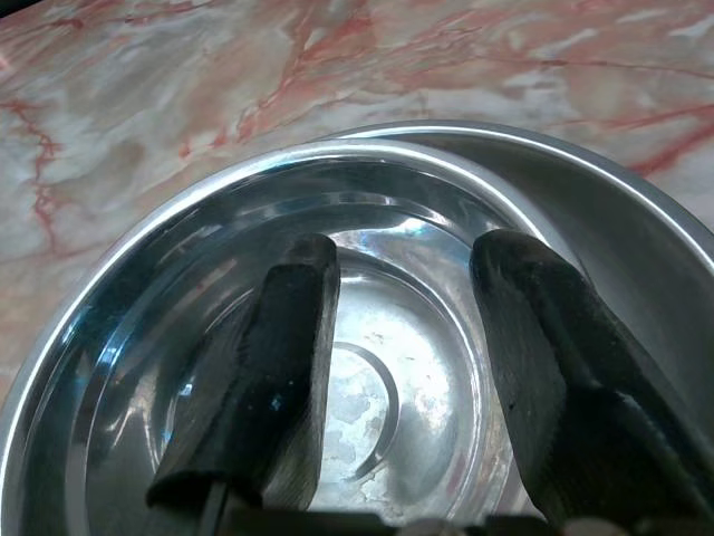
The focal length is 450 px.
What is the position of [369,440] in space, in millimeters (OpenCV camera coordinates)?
(5, 55, 140)

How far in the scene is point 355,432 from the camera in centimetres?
14.2

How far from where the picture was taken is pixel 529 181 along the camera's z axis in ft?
0.52

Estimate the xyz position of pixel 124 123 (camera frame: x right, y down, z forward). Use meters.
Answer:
(-0.173, -0.106, 0.334)

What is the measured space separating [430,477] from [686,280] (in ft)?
0.29

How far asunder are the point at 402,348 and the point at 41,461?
0.354ft

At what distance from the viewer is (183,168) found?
273mm

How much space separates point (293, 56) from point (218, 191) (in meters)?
0.21

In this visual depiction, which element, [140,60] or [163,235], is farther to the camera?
[140,60]

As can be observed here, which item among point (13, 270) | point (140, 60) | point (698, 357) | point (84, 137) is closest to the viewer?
point (698, 357)

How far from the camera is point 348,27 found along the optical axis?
12.99 inches

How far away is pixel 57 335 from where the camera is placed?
0.438 feet

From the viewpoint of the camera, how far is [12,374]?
0.678 feet

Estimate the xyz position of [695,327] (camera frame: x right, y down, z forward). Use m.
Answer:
(0.091, 0.017, 0.117)

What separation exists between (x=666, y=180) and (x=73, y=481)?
0.23m

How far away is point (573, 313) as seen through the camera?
63 mm

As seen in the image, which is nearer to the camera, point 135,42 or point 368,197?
point 368,197

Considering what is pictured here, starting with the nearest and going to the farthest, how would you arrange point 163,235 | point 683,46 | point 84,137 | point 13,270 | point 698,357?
point 698,357 → point 163,235 → point 683,46 → point 13,270 → point 84,137

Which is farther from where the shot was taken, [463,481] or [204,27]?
[204,27]

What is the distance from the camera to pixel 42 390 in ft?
0.42

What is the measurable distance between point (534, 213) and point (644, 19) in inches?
8.00

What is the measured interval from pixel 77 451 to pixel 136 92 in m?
0.32

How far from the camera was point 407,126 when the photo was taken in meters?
0.17
